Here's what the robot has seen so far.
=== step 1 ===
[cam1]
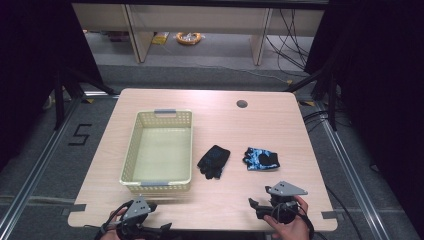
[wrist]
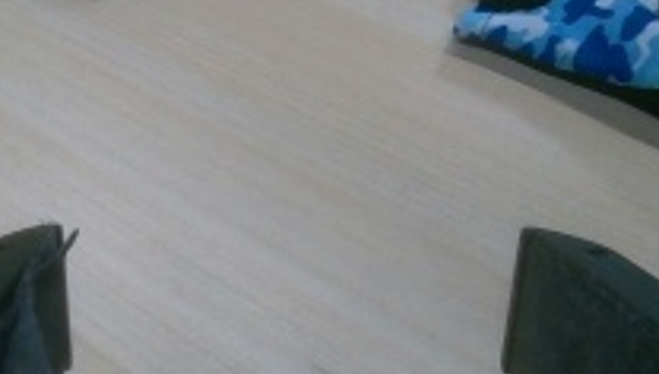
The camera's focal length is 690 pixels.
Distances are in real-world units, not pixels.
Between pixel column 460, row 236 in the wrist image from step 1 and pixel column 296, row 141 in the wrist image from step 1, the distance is 5 cm.
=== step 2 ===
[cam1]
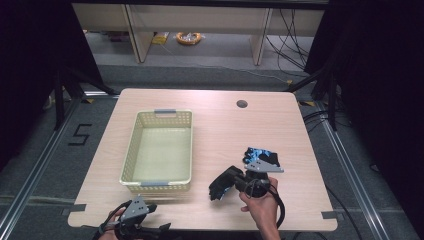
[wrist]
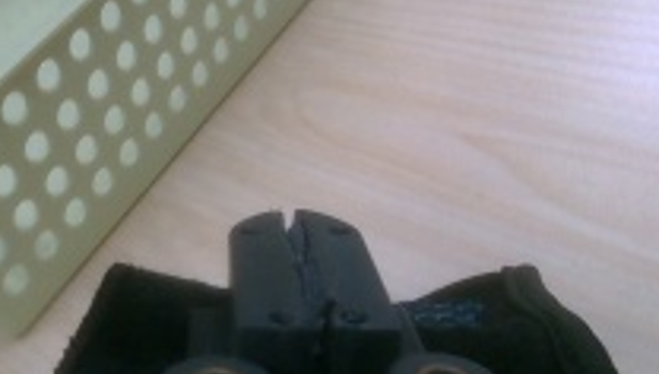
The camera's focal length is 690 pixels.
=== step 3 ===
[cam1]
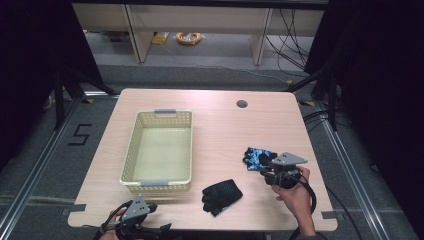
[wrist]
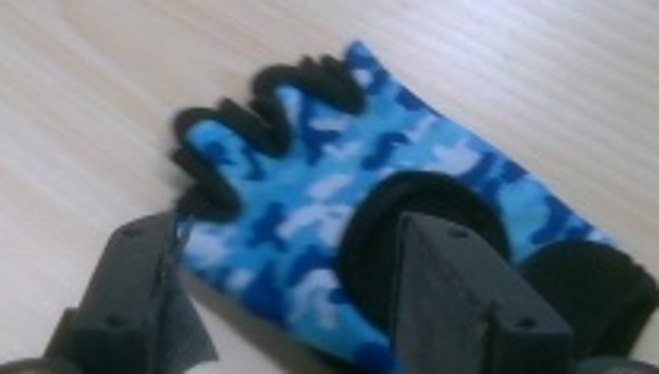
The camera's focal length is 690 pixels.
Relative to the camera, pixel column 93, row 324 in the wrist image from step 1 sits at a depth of 14 cm.
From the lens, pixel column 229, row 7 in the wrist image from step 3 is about 23 cm away.
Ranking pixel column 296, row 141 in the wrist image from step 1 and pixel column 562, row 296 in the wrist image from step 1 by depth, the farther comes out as pixel column 296, row 141 in the wrist image from step 1.
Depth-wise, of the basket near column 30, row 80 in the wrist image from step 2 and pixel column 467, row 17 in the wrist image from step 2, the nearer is the basket near column 30, row 80 in the wrist image from step 2.
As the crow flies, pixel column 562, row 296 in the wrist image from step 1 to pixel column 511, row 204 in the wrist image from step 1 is 7 cm.
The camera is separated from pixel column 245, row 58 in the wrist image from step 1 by 19 cm.
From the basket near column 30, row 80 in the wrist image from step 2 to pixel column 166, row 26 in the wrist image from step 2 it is 6 cm.
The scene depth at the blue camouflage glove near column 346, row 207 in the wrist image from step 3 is 18 cm.
